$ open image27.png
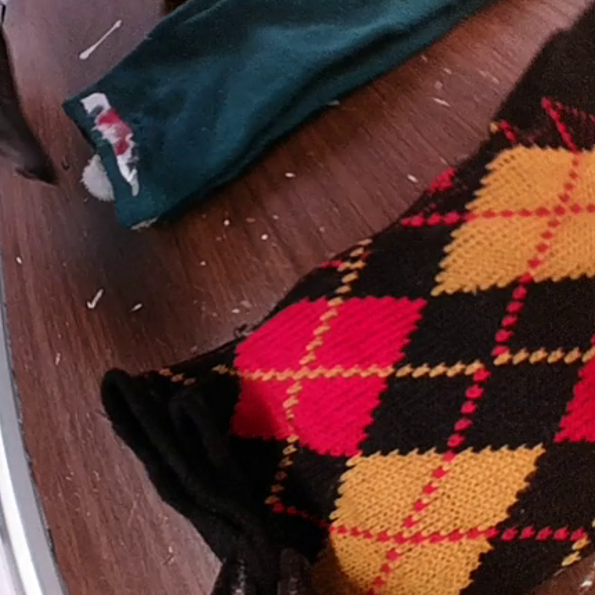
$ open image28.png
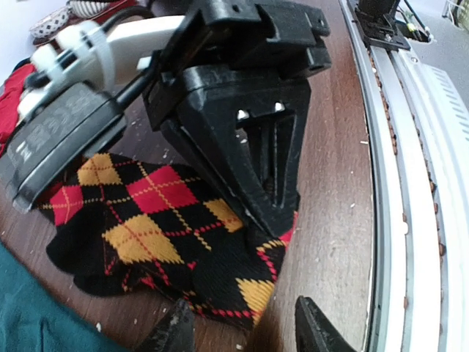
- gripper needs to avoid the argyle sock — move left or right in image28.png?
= right
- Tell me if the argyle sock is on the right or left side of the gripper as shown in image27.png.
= right
